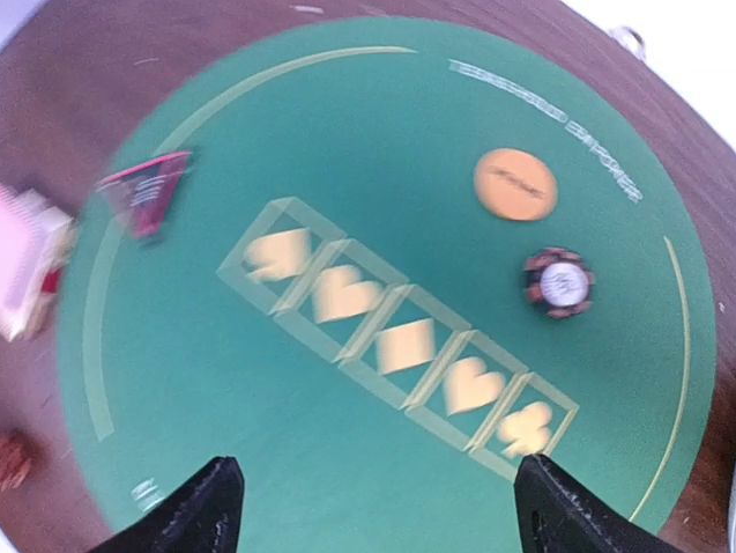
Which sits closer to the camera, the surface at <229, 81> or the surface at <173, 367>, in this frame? surface at <173, 367>
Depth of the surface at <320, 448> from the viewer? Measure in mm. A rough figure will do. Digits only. 207
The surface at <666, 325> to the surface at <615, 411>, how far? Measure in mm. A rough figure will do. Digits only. 73
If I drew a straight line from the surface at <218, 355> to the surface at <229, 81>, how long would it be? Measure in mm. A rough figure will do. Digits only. 192
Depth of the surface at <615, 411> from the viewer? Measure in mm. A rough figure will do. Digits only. 210
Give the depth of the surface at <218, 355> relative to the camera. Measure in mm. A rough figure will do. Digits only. 216
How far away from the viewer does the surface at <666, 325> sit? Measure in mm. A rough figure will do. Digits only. 220
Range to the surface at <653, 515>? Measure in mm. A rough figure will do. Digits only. 195
